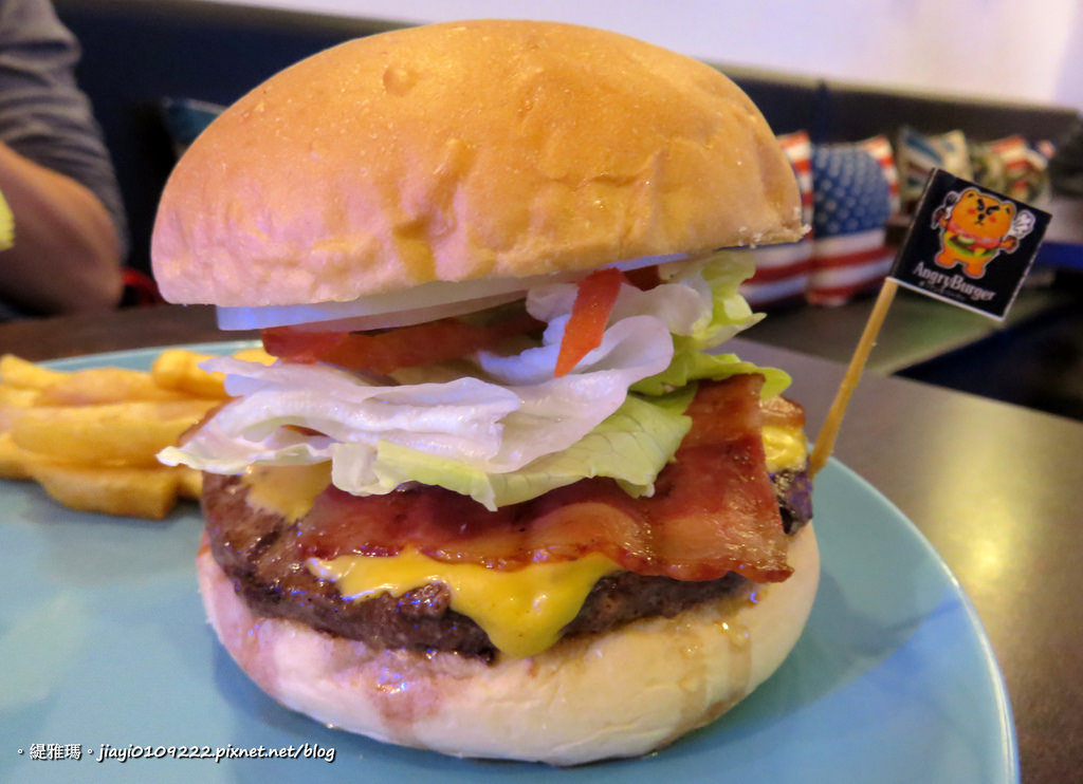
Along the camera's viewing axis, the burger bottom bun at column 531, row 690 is fourteen centimetres out.
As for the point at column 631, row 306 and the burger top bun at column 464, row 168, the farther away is the point at column 631, row 306.
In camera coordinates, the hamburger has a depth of fifteen centimetres.
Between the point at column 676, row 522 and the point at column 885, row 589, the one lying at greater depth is the point at column 885, row 589.
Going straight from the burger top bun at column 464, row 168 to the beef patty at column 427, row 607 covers seven centimetres.
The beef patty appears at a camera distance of fourteen centimetres.
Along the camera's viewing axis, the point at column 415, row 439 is fifteen centimetres out.
